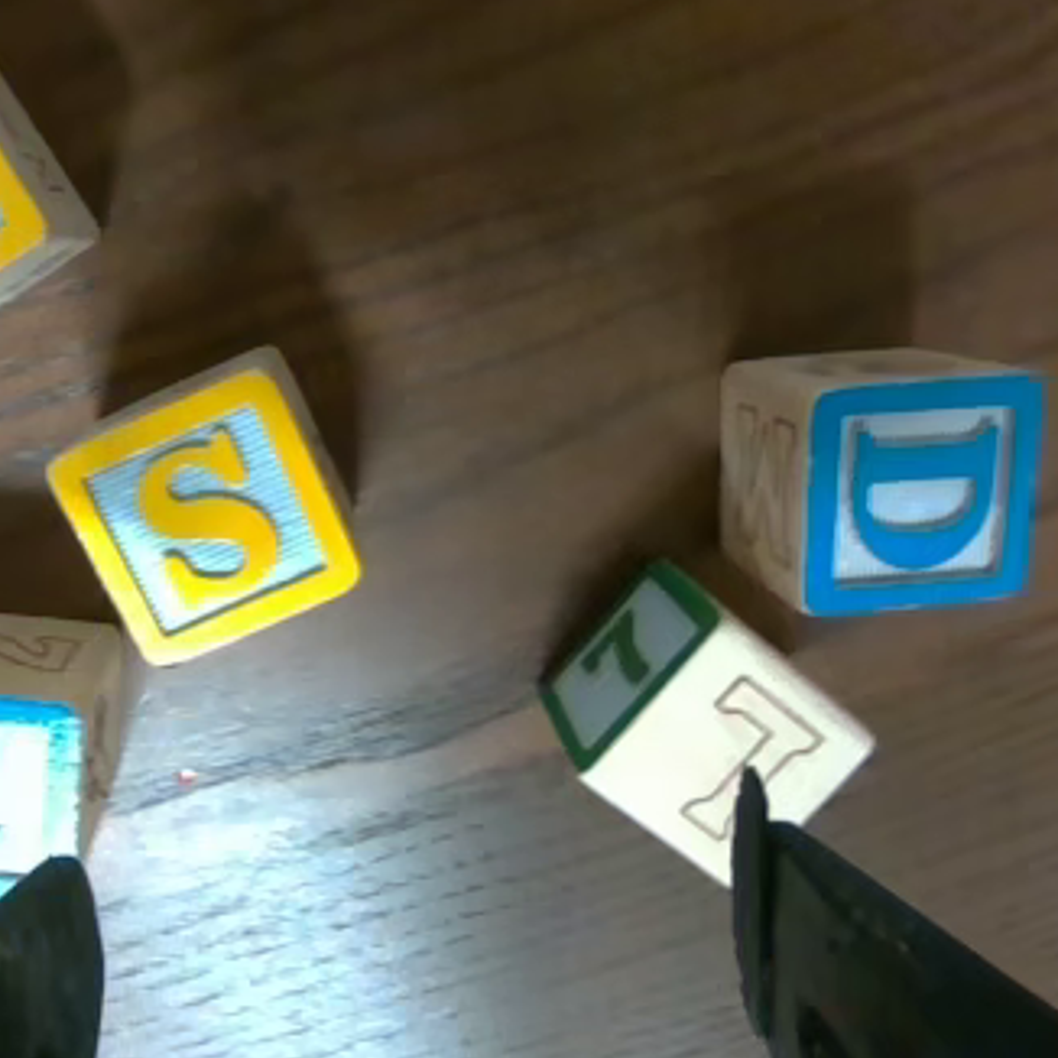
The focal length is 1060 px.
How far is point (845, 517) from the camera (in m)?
0.134
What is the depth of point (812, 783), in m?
0.145
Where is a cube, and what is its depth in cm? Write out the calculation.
Position in the image: (199, 485)
Edges: (157, 398), (264, 628)
Size in the image = √((264 - 157)² + (628 - 398)²) = 254 px
Actual size ≈ 3.1 cm
Distance = focal length × actual size / size in the image = 1060 × 3.1 / 254 = 12.9 cm
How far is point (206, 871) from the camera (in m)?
0.176
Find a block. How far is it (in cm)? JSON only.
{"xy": [877, 439], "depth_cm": 13.2}
